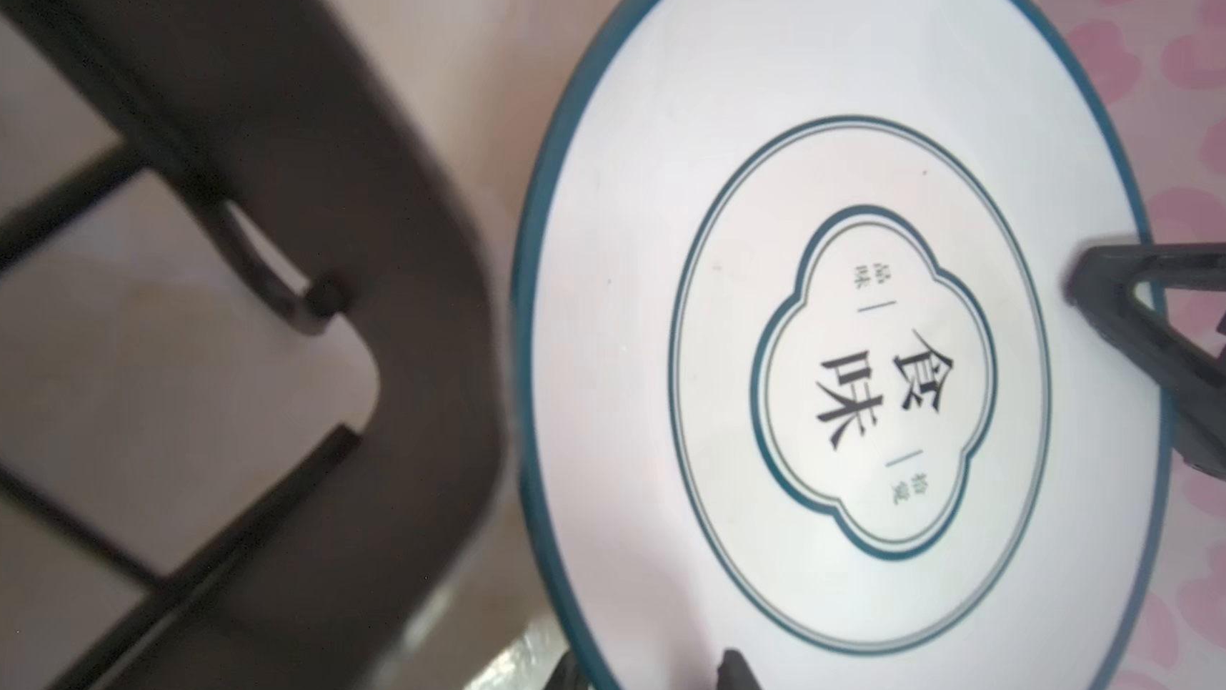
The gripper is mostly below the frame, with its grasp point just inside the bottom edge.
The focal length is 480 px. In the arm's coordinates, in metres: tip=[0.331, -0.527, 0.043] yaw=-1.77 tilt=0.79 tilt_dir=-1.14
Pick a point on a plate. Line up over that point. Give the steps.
Plate: pixel (848, 452)
Spot straight below the gripper: (650, 676)
Error right in the picture ≈ 0.060 m
Error up in the picture ≈ 0.038 m
Picture right, in the arm's axes = (cos(yaw), sin(yaw)) = (cos(-1.77), sin(-1.77)) = (-0.198, -0.980)
Picture up, in the arm's axes = (-sin(yaw), cos(yaw)) = (0.980, -0.198)
Move = error right × picture right + error up × picture up = 0.060 × (-0.198, -0.980) + 0.038 × (0.980, -0.198) = (0.025, -0.066) m
Target = tip + move = (0.331, -0.527) + (0.025, -0.066) = (0.356, -0.593) m
Distance to move = √(0.025² + (-0.066)²) = 0.071 m
Lined up before the move (within 0.02 m)? 0.071 ≥ 0.02, so no
